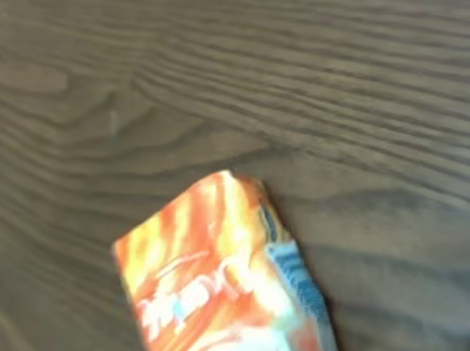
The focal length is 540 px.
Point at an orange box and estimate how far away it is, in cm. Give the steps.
Pixel: (229, 302)
Edge pixels: (144, 335), (314, 284)
Size in pixels = √((314 − 144)² + (335 − 284)²) = 177 px
Physical size ≈ 5.5 cm
Depth = focal length × physical size ÷ size in pixels = 540 × 5.5 ÷ 177 = 16.8 cm
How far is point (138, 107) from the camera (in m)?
0.24
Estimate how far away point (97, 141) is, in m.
0.25
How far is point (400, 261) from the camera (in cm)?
15.6
